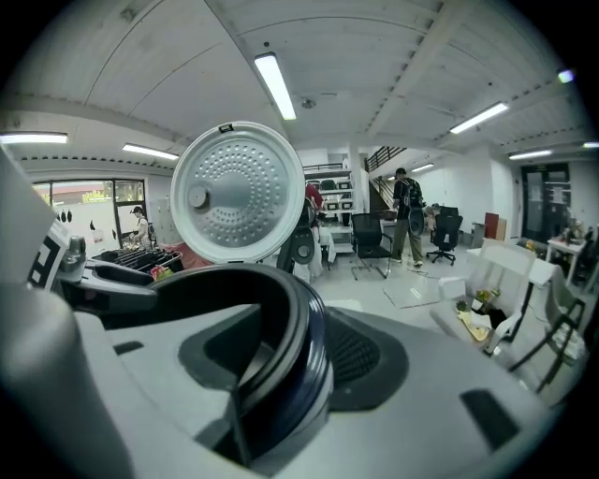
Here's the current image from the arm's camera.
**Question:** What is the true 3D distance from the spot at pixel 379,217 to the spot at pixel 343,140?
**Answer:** Approx. 7.0 feet

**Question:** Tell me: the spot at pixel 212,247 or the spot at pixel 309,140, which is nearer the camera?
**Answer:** The spot at pixel 212,247

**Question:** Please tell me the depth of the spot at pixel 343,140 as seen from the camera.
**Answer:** Approx. 9.4 feet

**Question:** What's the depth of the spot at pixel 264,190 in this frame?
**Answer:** Approx. 0.8 feet

